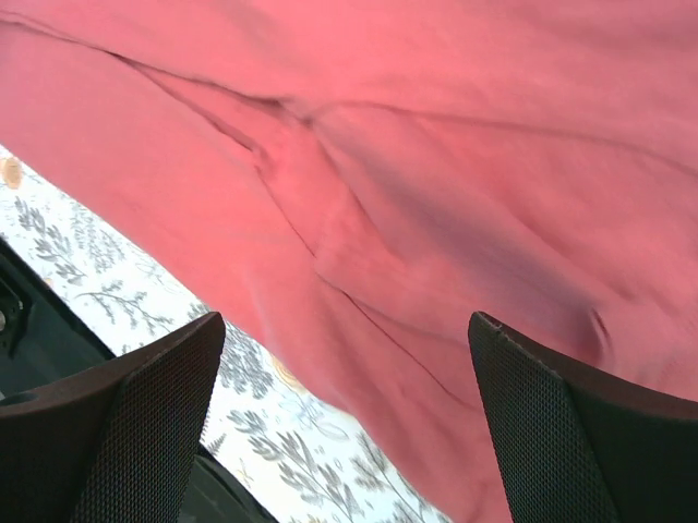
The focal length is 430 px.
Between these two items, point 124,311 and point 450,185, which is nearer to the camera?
point 450,185

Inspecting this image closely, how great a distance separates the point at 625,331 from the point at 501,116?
11.4cm

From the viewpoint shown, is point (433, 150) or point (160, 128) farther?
point (160, 128)

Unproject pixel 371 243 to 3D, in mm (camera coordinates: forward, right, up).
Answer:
(237, 12, 13)

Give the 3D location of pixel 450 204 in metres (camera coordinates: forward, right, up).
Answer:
(0.216, 0.051, 0.031)

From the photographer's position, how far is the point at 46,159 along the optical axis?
351 mm

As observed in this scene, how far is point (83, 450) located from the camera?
71 millimetres

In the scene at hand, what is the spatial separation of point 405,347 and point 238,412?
0.132 meters

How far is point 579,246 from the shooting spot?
19.4cm

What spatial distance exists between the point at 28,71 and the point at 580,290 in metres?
0.436

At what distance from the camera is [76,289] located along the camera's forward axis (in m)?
0.351

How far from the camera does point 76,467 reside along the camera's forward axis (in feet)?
0.229

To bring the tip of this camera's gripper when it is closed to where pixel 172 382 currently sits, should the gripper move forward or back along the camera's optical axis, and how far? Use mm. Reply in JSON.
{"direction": "back", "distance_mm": 43}

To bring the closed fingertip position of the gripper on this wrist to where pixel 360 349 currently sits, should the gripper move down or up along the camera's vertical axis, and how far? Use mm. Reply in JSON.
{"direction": "down", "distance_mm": 28}

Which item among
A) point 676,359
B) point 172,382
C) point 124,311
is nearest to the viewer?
point 172,382

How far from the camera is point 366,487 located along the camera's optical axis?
0.832ft

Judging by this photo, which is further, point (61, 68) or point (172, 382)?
point (61, 68)

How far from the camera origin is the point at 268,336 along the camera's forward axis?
27.2 centimetres

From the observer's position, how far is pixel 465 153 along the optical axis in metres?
0.211

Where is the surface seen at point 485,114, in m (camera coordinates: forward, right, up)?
(0.205, 0.066, 0.073)

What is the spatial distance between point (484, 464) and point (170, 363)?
0.599ft

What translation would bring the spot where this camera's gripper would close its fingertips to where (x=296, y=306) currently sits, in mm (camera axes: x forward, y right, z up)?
(112, -31, -6)

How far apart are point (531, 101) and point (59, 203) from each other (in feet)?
1.175

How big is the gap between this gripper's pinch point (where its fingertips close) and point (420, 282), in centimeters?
8.8

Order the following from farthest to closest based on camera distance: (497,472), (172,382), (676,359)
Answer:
(497,472) → (676,359) → (172,382)

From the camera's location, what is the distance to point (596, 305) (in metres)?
0.193

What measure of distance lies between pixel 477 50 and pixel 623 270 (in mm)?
122
